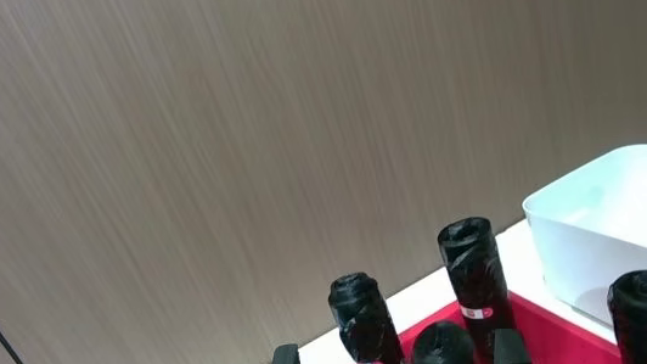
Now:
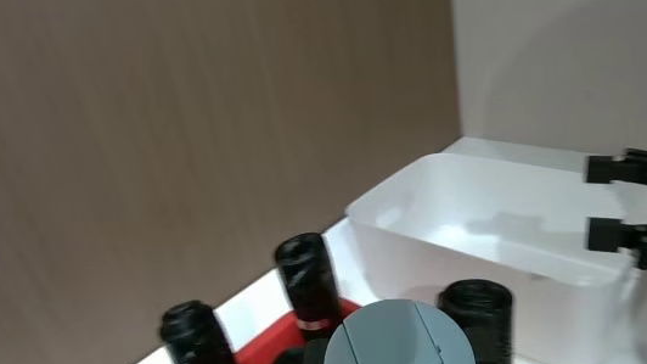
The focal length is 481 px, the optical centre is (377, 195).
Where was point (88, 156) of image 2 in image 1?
[287, 145]
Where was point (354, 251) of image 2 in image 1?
[535, 250]
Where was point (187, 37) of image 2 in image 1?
[372, 36]
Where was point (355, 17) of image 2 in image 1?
[542, 4]
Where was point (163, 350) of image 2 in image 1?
hidden
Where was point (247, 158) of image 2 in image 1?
[426, 151]
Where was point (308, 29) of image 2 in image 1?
[489, 20]
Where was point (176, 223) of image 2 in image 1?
[359, 210]
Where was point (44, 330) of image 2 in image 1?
[250, 293]
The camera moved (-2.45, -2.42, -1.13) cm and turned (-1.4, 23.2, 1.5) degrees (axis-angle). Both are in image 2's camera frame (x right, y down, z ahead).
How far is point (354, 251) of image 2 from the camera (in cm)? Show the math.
In image 1: (535, 250)
Lens distortion: small
Corrected for the turn = (535, 250) rotated by (1.4, -23.2, -1.5) degrees = (336, 234)
Parallax in x = 336 - 354 = -18 px
Pixels from centre = 336 - 377 = -41 px
Depth = (focal length * move right - pixels from centre * move ahead) / parallax = (481 * (-2.45) - (-41) * (-1.13)) / (-18) = (-1178.45 - 46.33) / (-18) = -1224.78 / (-18) = 68.0 cm
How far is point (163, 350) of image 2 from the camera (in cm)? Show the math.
In image 1: hidden, so can't triangulate
Estimated depth: about 56.3 cm
